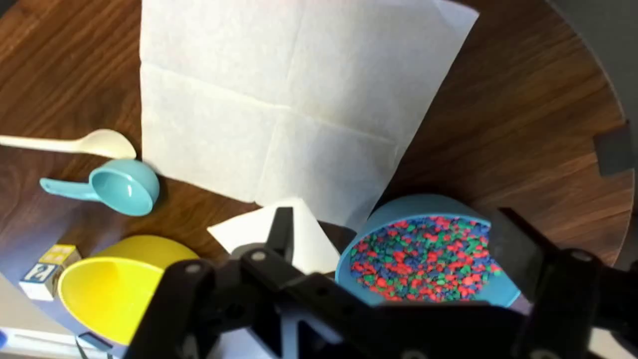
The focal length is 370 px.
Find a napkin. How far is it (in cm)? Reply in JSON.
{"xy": [294, 100], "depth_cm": 31.5}
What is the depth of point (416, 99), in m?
0.307
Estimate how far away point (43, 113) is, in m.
0.342
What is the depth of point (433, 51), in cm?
28.2
